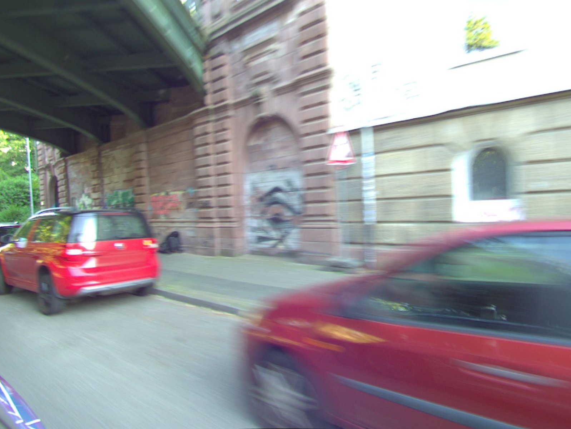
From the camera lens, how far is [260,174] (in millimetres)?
10068

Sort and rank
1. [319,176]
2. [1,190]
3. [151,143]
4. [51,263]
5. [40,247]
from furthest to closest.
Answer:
[1,190] → [151,143] → [319,176] → [40,247] → [51,263]

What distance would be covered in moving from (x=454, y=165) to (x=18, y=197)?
34.9 m

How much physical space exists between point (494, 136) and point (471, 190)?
99 cm

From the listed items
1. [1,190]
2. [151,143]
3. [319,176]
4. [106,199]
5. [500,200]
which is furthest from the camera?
[1,190]

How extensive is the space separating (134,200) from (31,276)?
8.13 meters

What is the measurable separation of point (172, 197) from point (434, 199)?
879 cm

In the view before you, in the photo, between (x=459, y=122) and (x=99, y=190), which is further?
(x=99, y=190)

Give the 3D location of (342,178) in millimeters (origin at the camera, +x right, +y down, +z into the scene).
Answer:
(1268, -765, 7907)

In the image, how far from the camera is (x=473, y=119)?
625 centimetres

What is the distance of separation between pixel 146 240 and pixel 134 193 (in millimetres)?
8296

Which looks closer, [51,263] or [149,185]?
[51,263]

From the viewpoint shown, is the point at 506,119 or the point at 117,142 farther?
the point at 117,142

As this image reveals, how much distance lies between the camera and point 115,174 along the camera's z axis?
598 inches

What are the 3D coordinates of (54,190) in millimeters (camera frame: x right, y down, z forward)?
(-14247, -1439, 22039)

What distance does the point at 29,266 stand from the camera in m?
5.98

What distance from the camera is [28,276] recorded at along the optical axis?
5939mm

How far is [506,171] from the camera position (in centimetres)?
617

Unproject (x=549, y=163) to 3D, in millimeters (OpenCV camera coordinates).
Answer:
(4163, -785, 5603)

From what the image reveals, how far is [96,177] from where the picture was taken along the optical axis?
52.9 feet

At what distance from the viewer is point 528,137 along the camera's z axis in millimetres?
5778

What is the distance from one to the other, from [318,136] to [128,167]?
31.0ft

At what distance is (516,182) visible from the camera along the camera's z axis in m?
6.17
